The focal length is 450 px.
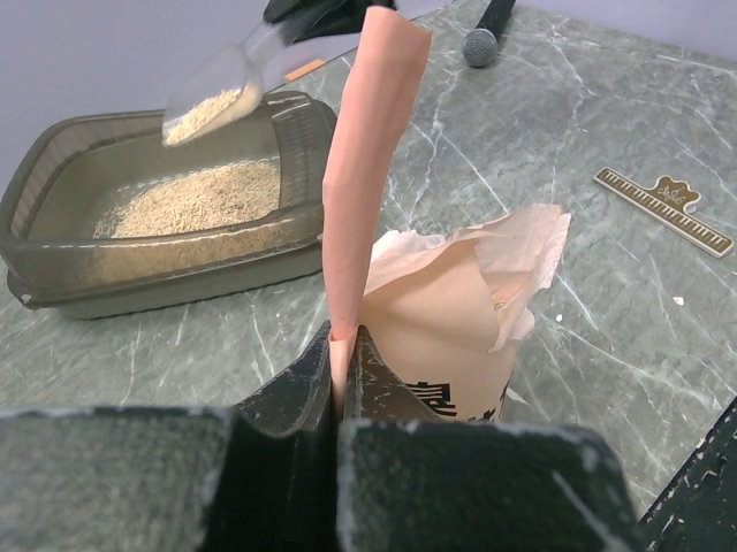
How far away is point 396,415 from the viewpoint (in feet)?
0.250

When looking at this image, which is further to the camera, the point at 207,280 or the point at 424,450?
the point at 207,280

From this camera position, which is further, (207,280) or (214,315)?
(214,315)

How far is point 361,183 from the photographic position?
8.8 centimetres

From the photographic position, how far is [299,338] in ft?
1.400

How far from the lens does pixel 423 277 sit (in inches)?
5.81

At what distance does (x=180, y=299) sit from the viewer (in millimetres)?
455

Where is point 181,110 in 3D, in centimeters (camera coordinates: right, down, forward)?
(-17.5, -15.8, 42.1)

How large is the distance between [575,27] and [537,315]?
1.922 ft

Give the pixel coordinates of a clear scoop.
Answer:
(217, 101)

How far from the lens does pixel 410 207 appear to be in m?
0.517

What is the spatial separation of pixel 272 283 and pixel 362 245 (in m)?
0.386

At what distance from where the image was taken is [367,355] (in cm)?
11.1

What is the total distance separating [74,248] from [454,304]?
1.251 ft

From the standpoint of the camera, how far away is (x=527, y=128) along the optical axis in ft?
1.905

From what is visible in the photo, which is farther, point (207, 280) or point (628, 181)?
point (628, 181)

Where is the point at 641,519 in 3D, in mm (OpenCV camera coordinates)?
(185, 162, 300)

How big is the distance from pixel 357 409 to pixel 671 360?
383 millimetres
